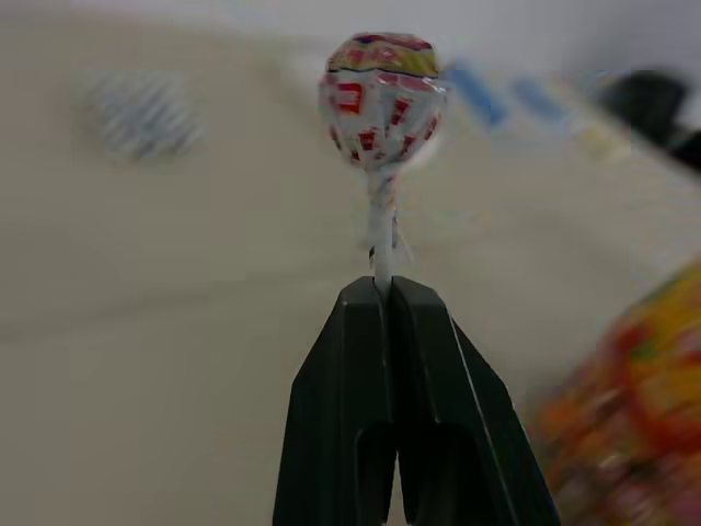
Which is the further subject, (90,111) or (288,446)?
(90,111)

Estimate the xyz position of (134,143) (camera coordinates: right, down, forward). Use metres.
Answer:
(-0.154, -0.087, 0.306)

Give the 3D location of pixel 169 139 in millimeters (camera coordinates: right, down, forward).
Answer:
(-138, -95, 327)

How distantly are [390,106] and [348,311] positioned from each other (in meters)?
0.053

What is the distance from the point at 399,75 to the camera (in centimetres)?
10.1

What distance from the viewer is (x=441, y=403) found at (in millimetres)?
60

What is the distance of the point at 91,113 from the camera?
0.316 metres

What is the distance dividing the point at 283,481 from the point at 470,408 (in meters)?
0.027

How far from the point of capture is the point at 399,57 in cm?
10.5

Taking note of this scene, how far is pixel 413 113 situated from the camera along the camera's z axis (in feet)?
0.332

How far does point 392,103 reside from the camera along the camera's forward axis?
0.100 metres

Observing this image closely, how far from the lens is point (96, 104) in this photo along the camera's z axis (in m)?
0.323

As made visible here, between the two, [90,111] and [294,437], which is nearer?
[294,437]

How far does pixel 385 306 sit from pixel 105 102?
1.111 feet

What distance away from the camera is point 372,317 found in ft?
0.235

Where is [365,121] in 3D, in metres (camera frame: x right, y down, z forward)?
(0.003, -0.034, 0.103)

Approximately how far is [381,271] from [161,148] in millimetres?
277

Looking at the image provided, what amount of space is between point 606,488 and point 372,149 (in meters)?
0.203

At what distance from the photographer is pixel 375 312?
73mm
